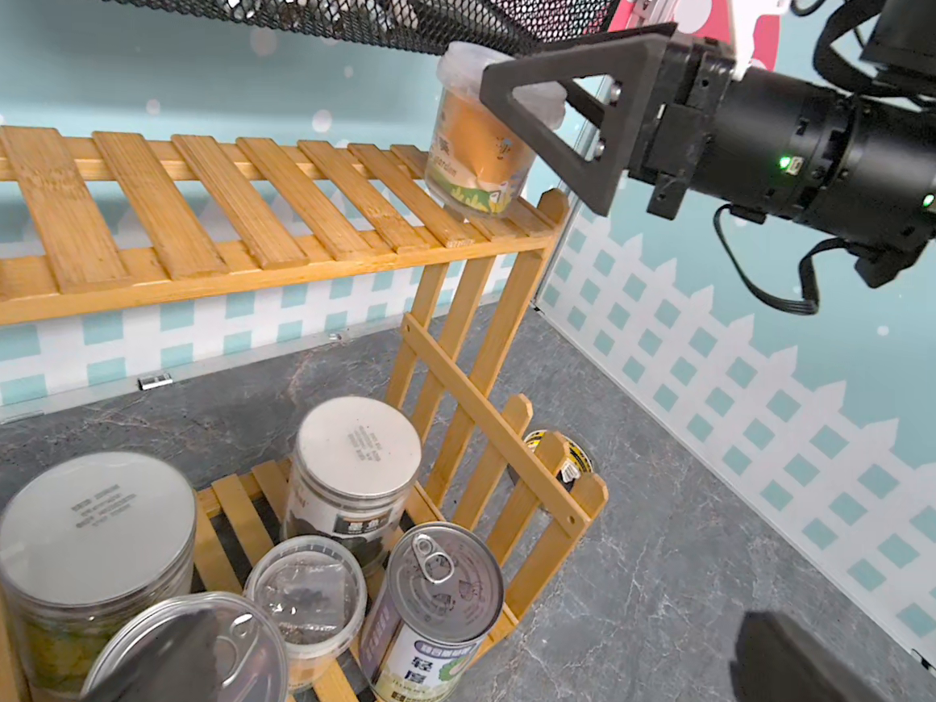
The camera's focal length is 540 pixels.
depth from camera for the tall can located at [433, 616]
31.0 cm
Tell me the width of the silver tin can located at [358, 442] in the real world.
7.7 cm
